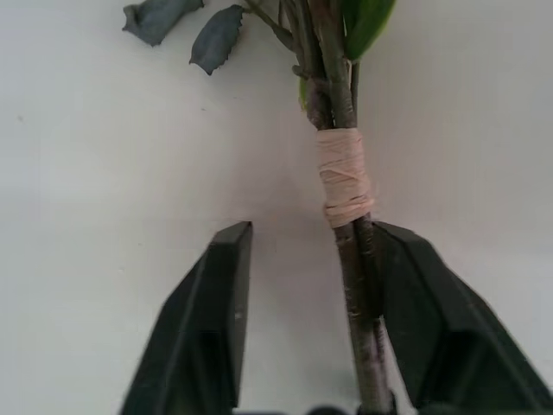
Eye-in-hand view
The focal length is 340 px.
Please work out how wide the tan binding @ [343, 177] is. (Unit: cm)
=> 1.2 cm.
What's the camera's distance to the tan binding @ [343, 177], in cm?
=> 8.8 cm.
